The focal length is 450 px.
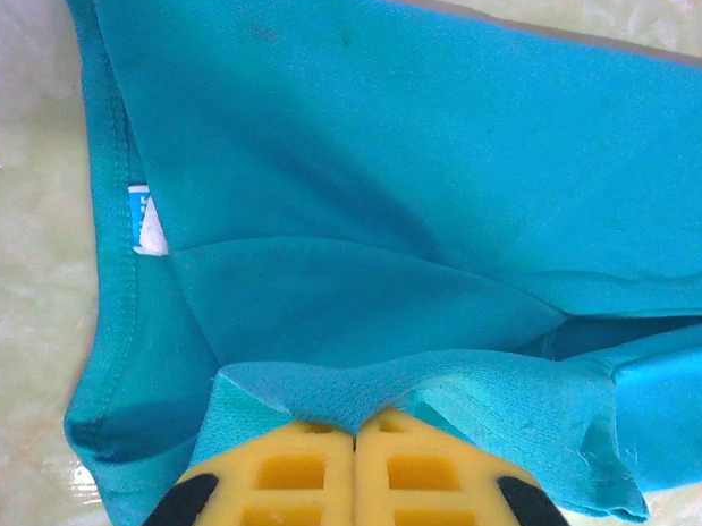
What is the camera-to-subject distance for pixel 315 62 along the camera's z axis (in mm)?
166

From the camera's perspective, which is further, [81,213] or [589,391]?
[589,391]

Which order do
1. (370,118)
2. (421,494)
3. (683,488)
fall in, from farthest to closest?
1. (683,488)
2. (370,118)
3. (421,494)

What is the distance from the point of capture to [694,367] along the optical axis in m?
0.219

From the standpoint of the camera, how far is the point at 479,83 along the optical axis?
0.594 feet

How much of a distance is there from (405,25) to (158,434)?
0.183 m

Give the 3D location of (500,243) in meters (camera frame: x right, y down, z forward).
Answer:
(0.066, -0.009, 0.197)

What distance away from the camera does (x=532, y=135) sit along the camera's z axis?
193 millimetres

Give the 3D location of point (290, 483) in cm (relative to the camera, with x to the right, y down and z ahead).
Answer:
(-1.0, 3.6, 7.3)

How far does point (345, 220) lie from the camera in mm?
179

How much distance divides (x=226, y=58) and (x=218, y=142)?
3.0cm

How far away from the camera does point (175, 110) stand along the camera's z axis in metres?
0.158

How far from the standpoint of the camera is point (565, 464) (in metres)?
0.172

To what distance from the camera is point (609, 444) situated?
185 mm

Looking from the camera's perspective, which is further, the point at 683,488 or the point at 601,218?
the point at 683,488

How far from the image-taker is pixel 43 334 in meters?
0.160

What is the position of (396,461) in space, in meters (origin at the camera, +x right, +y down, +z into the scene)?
(0.007, 0.032, 0.071)

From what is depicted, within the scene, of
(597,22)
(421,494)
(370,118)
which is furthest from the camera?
(597,22)

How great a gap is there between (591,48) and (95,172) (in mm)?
207

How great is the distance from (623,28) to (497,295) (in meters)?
0.134

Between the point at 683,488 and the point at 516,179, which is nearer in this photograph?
the point at 516,179

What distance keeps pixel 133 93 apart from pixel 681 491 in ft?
1.119

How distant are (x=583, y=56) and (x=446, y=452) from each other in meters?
0.190
